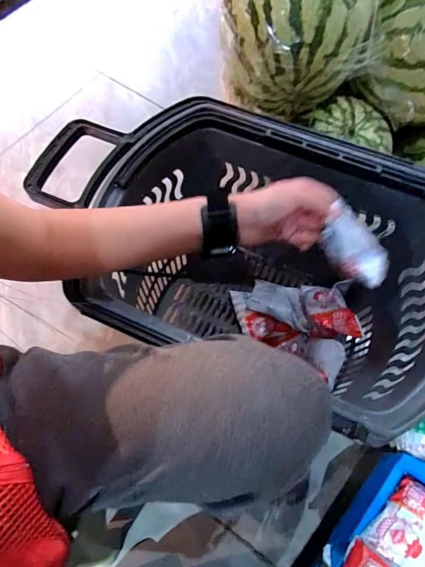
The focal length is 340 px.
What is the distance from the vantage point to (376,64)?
615 millimetres

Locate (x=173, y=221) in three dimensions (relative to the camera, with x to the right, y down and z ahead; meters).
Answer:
(-0.044, -0.057, 0.363)

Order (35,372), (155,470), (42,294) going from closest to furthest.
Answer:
(155,470) → (35,372) → (42,294)

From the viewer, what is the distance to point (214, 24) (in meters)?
1.27

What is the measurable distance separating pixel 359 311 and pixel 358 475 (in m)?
0.33

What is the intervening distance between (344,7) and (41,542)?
738 millimetres

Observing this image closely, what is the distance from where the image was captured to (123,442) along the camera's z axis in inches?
9.02

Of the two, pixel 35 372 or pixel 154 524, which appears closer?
pixel 35 372

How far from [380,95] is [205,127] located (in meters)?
0.30

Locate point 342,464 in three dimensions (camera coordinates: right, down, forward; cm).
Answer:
(26.9, 39.0, 68.0)

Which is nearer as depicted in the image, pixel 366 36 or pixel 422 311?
pixel 422 311

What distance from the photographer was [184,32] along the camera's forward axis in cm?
131.6

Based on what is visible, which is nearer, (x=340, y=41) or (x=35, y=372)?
(x=35, y=372)

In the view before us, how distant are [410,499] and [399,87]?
24.67 inches

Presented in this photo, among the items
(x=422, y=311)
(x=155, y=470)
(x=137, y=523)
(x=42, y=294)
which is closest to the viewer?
(x=155, y=470)

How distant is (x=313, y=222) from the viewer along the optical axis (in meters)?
0.38

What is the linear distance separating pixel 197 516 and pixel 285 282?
0.52m

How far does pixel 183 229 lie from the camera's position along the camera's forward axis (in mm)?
365

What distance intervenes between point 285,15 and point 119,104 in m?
0.80

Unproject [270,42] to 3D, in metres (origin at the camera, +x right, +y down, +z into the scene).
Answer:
(0.073, -0.322, 0.547)

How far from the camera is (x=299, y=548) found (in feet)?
1.94

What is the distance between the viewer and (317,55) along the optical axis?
56.1 cm

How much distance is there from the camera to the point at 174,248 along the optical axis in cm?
37.9
